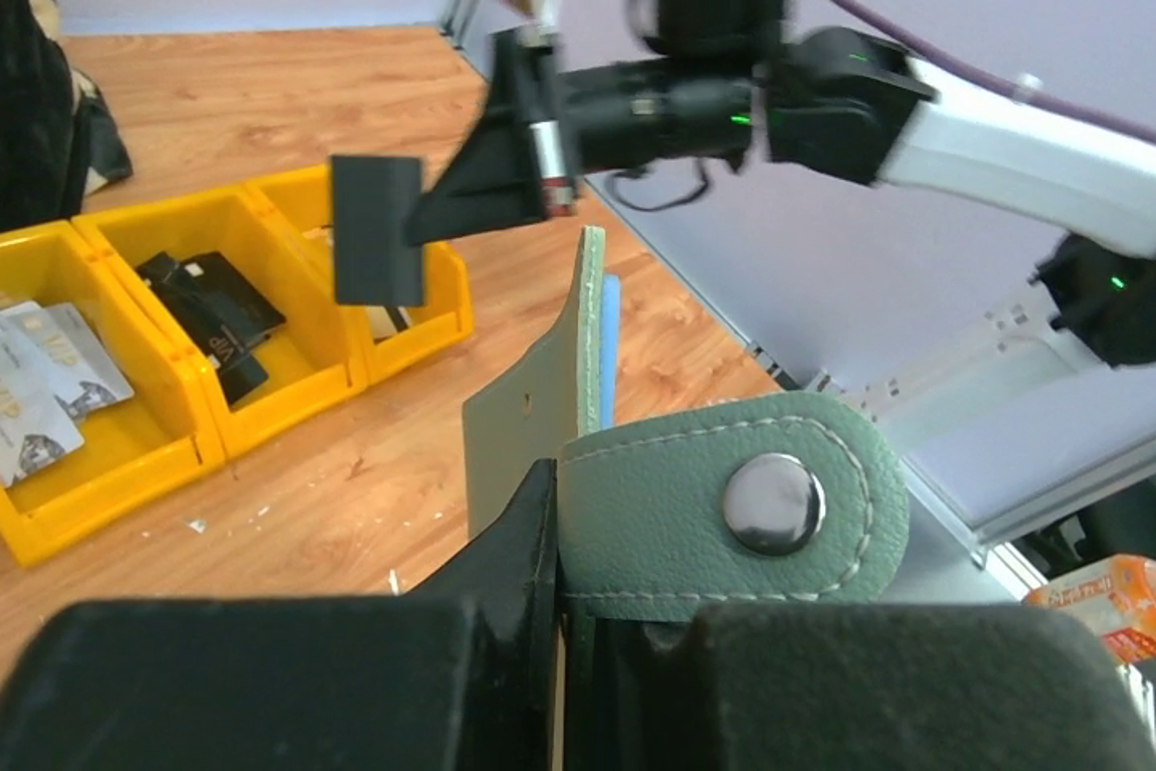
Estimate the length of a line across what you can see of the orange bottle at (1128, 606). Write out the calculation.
Real size ≈ 11.0 cm
Edge pixels: (1128, 556), (1128, 662)
Apparent size = 662 - 556 = 106 px
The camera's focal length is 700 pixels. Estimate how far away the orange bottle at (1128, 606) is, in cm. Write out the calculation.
Depth = focal length * real size / apparent size = 700 * 11.0 / 106 = 72.6 cm
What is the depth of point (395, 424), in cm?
56.7
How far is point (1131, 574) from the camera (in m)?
0.730
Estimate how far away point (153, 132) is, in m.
0.615
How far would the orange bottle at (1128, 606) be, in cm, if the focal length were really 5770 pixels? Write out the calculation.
Depth = focal length * real size / apparent size = 5770 * 11.0 / 106 = 598.8 cm
